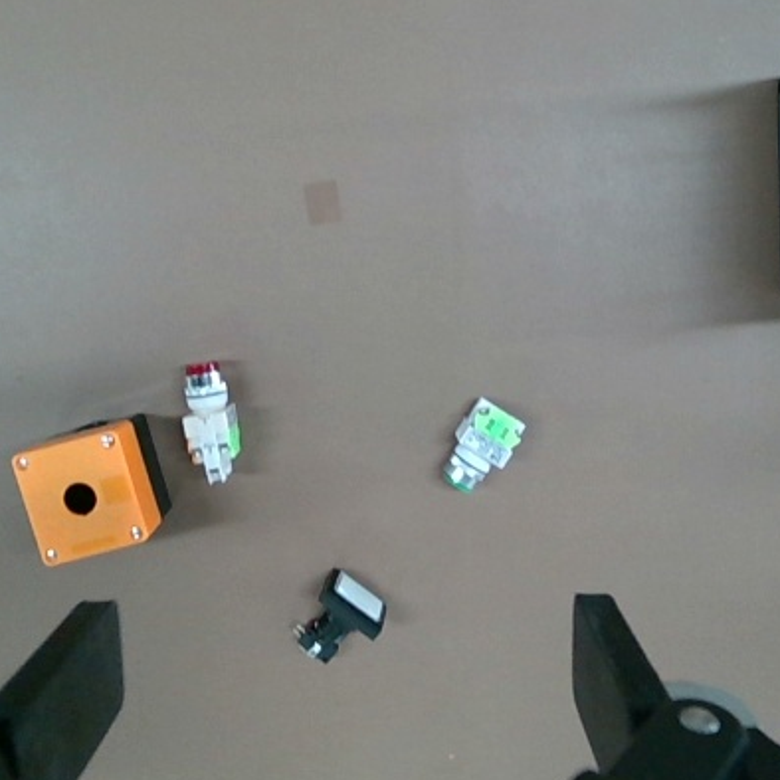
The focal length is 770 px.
- distance from camera to the orange box? Measure in millimetres.
- 500 millimeters
- I'm about to grab the orange box. How wide is it? Measure in millimetres.
- 90 millimeters
